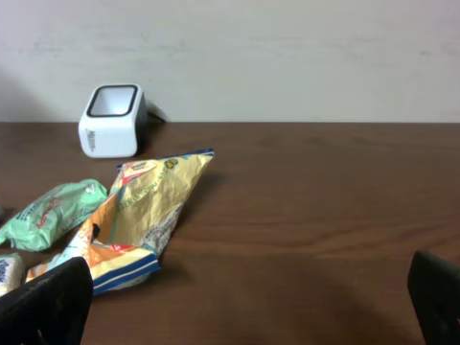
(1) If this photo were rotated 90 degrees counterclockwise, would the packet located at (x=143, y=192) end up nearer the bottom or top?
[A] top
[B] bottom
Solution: [B] bottom
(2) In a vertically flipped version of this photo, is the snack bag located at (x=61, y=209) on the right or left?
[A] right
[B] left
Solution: [B] left
